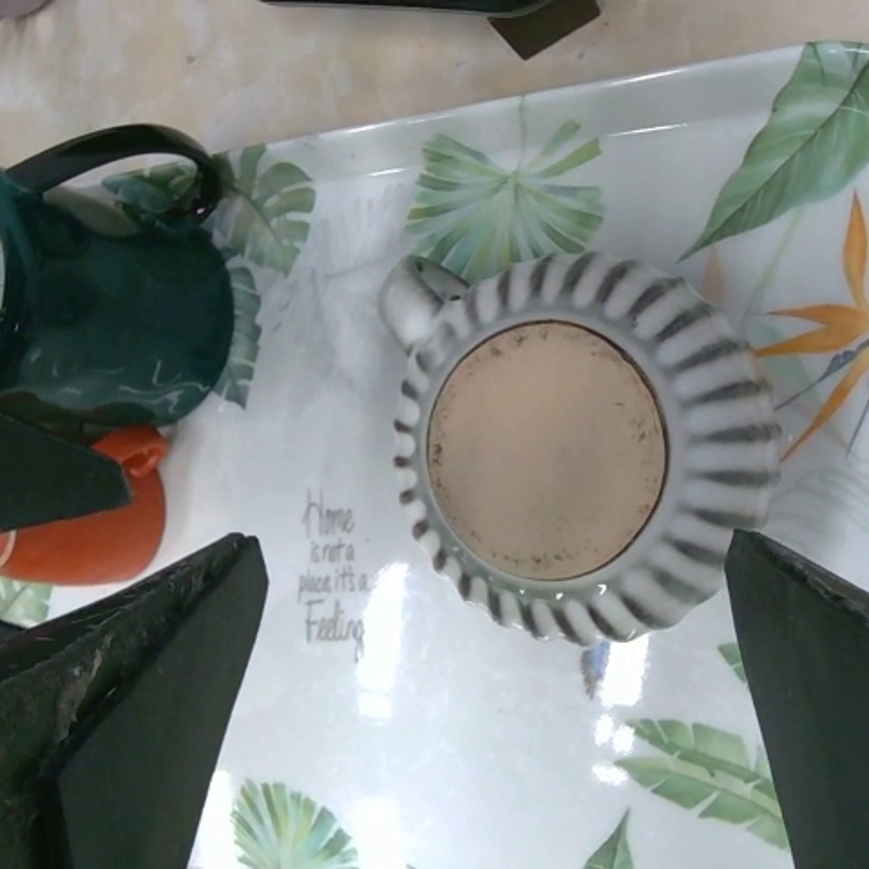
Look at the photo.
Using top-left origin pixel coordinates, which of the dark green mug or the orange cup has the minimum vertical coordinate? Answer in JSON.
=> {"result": "the dark green mug"}
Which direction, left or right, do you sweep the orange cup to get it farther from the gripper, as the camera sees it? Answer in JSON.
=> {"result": "left"}
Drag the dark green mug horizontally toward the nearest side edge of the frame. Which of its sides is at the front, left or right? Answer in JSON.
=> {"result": "left"}
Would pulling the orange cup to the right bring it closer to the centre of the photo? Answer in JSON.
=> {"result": "yes"}
